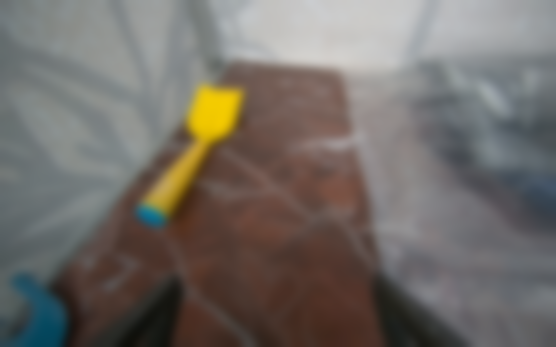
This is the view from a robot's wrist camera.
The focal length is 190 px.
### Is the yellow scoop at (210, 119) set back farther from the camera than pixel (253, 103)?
no

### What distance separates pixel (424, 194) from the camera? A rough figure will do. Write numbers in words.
one hundred ninety-eight millimetres

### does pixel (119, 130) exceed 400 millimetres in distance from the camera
no

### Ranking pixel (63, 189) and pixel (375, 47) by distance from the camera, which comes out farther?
pixel (375, 47)

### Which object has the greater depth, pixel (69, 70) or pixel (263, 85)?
pixel (263, 85)

